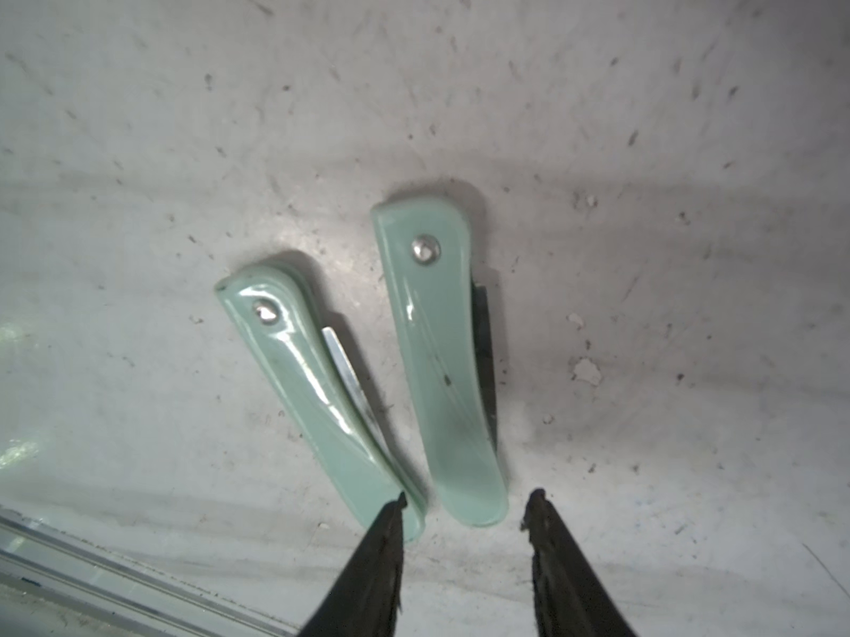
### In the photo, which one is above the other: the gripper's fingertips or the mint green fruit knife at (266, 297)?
the mint green fruit knife at (266, 297)

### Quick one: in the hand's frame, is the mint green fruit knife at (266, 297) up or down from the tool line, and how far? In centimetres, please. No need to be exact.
5 centimetres up

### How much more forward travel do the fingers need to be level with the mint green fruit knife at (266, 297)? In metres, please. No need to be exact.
0.02 metres

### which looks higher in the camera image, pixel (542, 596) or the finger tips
the finger tips

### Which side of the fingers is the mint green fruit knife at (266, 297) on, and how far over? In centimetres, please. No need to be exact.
5 centimetres left

